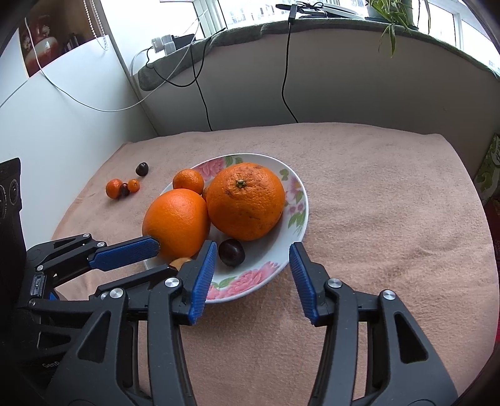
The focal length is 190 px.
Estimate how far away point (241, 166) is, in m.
0.172
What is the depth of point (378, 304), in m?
0.060
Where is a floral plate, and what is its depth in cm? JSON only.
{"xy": [297, 200], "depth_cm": 17.4}
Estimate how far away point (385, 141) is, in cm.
23.4
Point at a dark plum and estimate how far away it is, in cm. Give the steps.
Location: (231, 252)
Edges: (221, 260), (242, 246)
Span in the image = √((242 − 221)² + (260 − 246)²) = 25 px
Actual span ≈ 2.2 cm
Distance from the camera = focal length × actual span ÷ span in the image = 190 × 2.2 ÷ 25 = 16.7 cm
